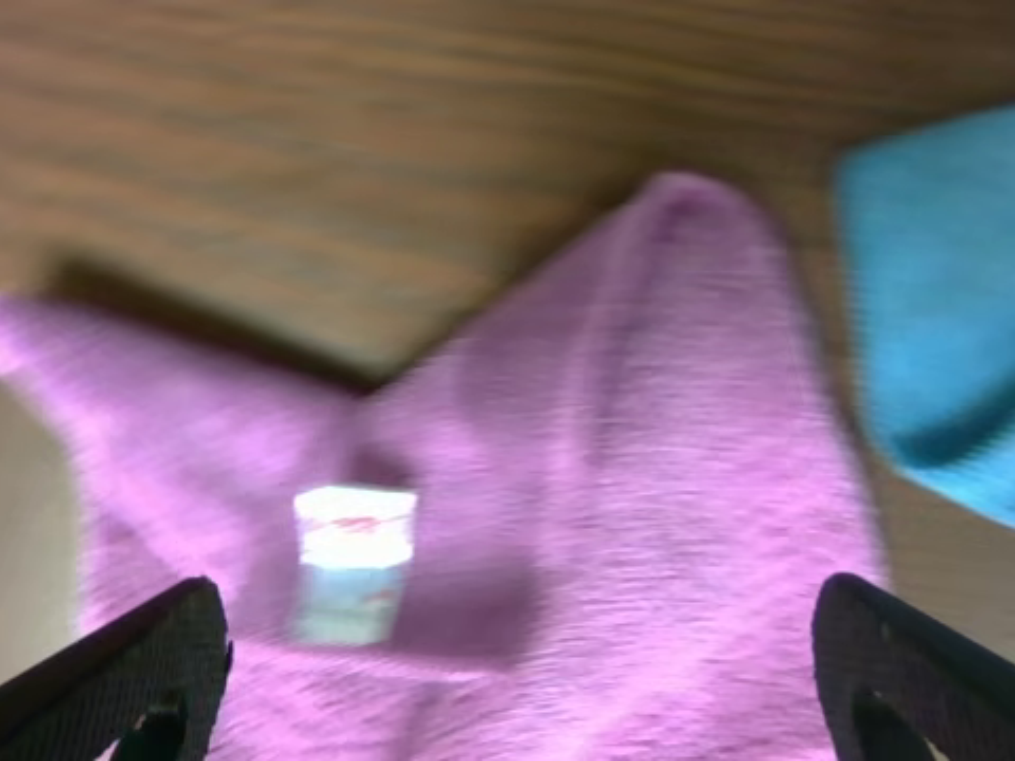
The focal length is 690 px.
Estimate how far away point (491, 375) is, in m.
0.185
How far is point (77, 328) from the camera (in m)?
0.179
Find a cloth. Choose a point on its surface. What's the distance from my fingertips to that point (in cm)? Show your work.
Where the fingertips would meet: at (508, 629), depth ≈ 9.5 cm
Cloth: at (607, 434), depth ≈ 18.6 cm
Forward = object depth − fingertip depth = 18.6 − 9.5 = 9.1 cm
Right of the fingertips ≈ 2.7 cm
Down from the fingertips ≈ -1.9 cm
Distance = √(forward² + right² + down²) = √(9.1² + 2.7² + (-1.9)²) = 9.7 cm
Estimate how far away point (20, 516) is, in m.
0.193
